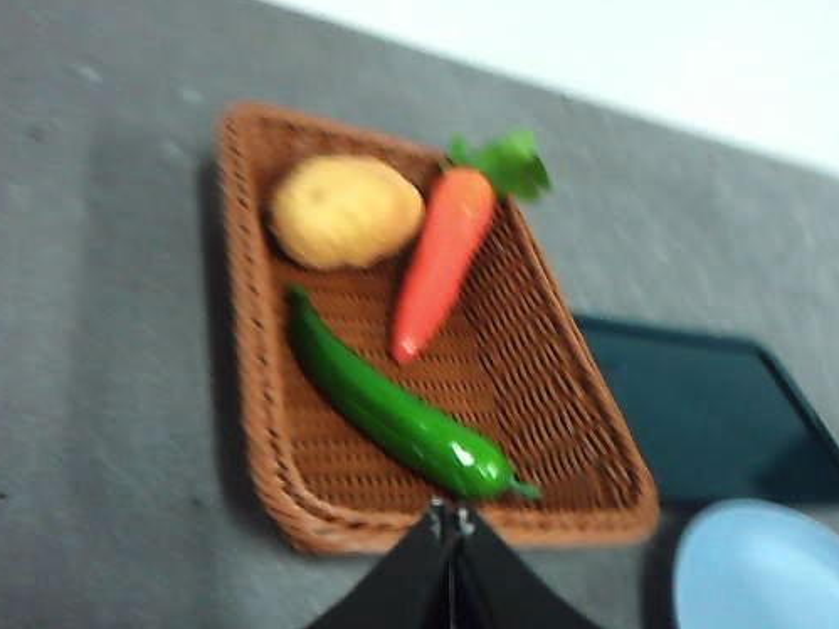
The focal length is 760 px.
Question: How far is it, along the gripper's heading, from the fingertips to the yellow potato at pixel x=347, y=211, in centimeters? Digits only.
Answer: 31.0

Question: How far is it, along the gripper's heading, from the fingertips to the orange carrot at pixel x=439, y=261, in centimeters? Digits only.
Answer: 32.2

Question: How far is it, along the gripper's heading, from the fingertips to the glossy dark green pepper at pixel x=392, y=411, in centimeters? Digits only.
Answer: 22.0

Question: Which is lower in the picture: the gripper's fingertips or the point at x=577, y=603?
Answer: the point at x=577, y=603

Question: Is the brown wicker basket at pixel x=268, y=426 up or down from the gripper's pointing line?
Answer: down

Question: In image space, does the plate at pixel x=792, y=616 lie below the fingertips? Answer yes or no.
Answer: yes

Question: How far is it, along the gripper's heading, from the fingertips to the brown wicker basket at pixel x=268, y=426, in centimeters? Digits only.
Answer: 15.6

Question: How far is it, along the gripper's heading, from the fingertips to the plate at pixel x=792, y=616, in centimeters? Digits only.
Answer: 25.5

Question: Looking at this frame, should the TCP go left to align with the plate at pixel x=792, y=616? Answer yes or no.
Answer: no

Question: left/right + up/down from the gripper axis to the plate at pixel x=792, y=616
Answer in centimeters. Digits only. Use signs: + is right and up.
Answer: (19.9, -21.7)

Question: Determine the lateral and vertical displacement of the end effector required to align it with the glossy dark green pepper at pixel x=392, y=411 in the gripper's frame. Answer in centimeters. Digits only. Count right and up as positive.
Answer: (-2.8, -7.2)

